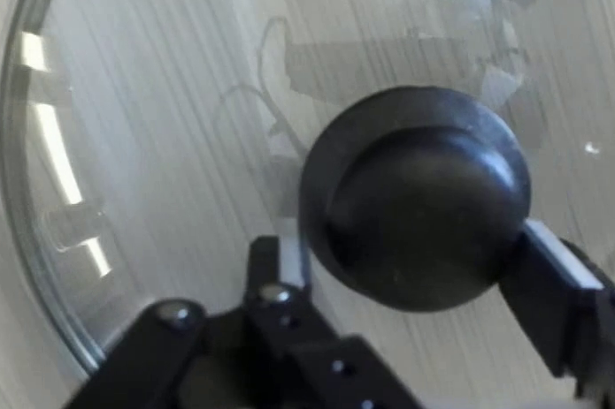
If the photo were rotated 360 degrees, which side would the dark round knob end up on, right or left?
right

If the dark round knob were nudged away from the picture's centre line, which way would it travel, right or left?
right

